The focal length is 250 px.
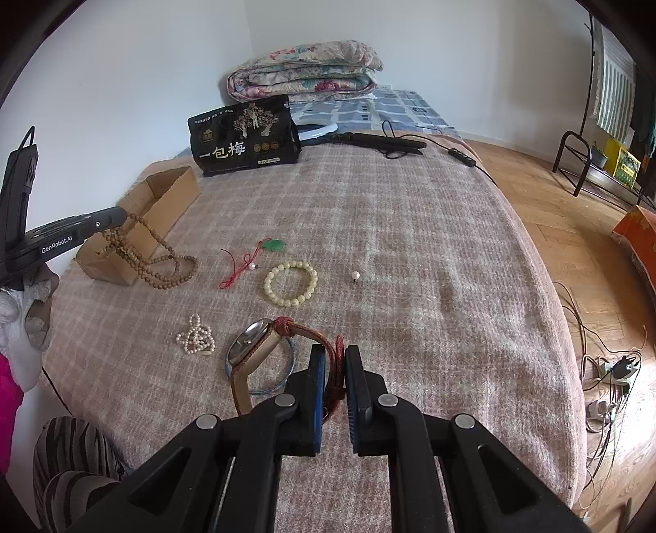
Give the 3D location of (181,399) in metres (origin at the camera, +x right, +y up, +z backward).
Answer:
(-0.146, -0.113, -0.200)

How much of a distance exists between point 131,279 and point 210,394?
0.239 m

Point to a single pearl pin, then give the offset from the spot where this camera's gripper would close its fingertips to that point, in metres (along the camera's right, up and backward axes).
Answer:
(356, 276), offset (0.027, 0.046, -0.140)

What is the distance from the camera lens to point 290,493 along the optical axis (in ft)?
0.472

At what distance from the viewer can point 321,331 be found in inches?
9.29

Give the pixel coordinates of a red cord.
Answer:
[249, 260]

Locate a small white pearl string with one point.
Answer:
(196, 340)

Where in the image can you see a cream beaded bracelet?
[291,283]

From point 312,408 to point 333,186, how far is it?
37.7 centimetres

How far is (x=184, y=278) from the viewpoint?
0.971 feet

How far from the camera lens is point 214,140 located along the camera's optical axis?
43.6 centimetres

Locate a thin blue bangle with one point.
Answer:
(283, 381)

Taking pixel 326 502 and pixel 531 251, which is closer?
pixel 326 502

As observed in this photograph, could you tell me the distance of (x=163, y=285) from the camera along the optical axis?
29.3 centimetres

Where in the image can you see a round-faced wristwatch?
(250, 349)

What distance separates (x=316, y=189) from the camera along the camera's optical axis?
0.390m

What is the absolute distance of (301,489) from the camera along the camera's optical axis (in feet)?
0.480

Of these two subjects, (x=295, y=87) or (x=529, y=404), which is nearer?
(x=529, y=404)

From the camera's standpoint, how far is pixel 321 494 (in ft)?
0.469

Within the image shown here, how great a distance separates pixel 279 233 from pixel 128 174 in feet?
2.244

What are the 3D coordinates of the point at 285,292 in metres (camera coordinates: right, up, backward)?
(-0.048, -0.008, -0.270)

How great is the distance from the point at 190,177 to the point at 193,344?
33.4cm

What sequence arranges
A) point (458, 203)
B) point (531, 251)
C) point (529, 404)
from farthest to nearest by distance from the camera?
point (458, 203) → point (531, 251) → point (529, 404)
